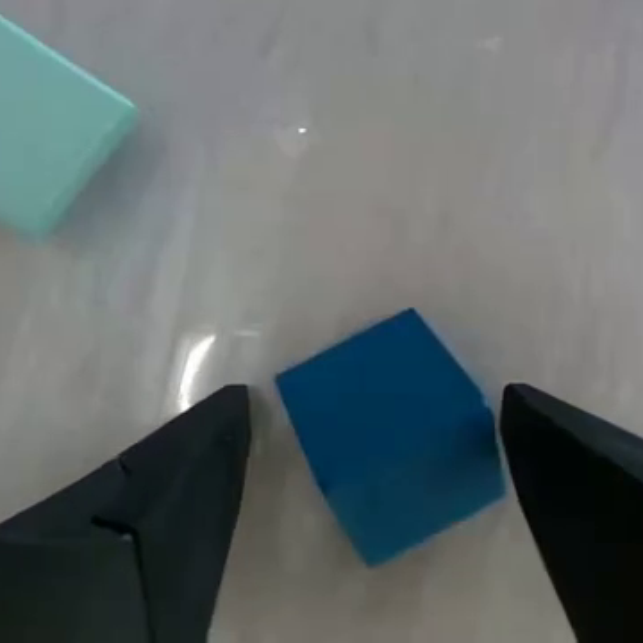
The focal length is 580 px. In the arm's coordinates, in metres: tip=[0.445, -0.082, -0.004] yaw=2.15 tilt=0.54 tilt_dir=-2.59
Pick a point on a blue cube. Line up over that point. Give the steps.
Blue cube: pixel (392, 438)
Going straight down, the gripper lands at: (390, 415)
Error right in the picture ≈ -0.001 m
Error up in the picture ≈ -0.004 m
Picture right, in the arm's axes = (cos(yaw), sin(yaw)) = (cos(2.15), sin(2.15)) = (-0.547, 0.837)
Picture up, in the arm's axes = (-sin(yaw), cos(yaw)) = (-0.837, -0.547)
Move = error right × picture right + error up × picture up = -0.001 × (-0.547, 0.837) + (-0.004) × (-0.837, -0.547) = (0.004, 0.001) m
Goal = tip + move = (0.445, -0.082) + (0.004, 0.001) = (0.449, -0.081) m
Length of the move = √(0.004² + 0.001²) = 0.004 m
Lined up to begin with (within 0.02 m)? 0.004 < 0.02, so yes
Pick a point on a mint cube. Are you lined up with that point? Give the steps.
Mint cube: pixel (4, 115)
Going straight down, the gripper lands at: (390, 415)
Error right in the picture ≈ -0.068 m
Error up in the picture ≈ 0.050 m
Picture right, in the arm's axes = (cos(yaw), sin(yaw)) = (cos(2.15), sin(2.15)) = (-0.547, 0.837)
Picture up, in the arm's axes = (-sin(yaw), cos(yaw)) = (-0.837, -0.547)
Move = error right × picture right + error up × picture up = -0.068 × (-0.547, 0.837) + 0.050 × (-0.837, -0.547) = (-0.005, -0.084) m
Goal = tip + move = (0.445, -0.082) + (-0.005, -0.084) = (0.440, -0.166) m
Length of the move = √((-0.005)² + (-0.084)²) = 0.084 m
Lined up (within 0.02 m)? 0.084 ≥ 0.02, so no
